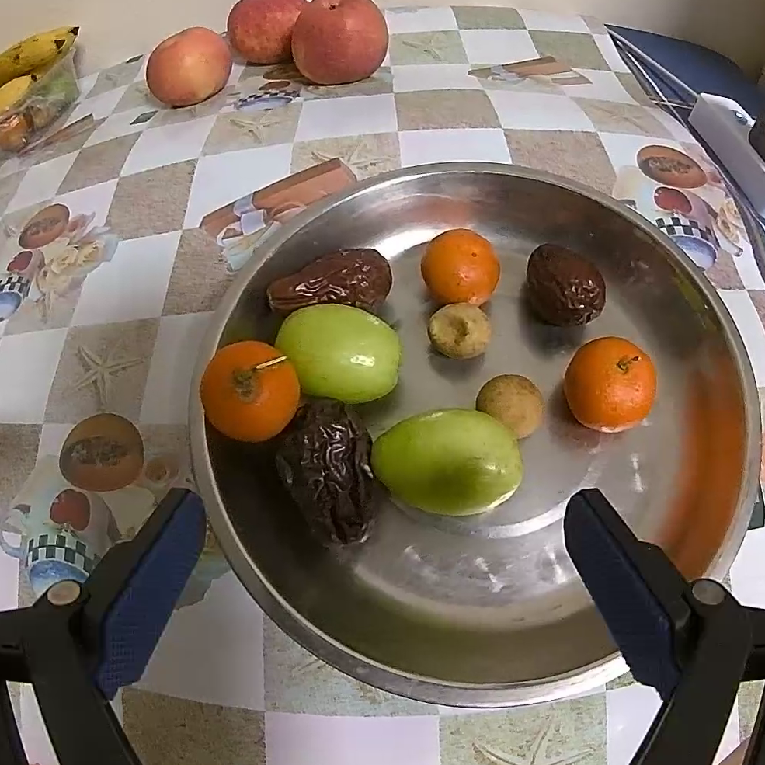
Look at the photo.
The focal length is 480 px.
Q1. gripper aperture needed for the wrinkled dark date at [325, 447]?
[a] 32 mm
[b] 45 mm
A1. [a] 32 mm

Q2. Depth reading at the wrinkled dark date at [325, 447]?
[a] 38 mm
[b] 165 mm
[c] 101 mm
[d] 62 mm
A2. [b] 165 mm

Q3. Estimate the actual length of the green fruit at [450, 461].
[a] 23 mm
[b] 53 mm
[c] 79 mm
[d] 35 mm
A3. [b] 53 mm

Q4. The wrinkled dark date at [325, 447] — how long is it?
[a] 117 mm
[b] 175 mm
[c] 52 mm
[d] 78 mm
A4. [c] 52 mm

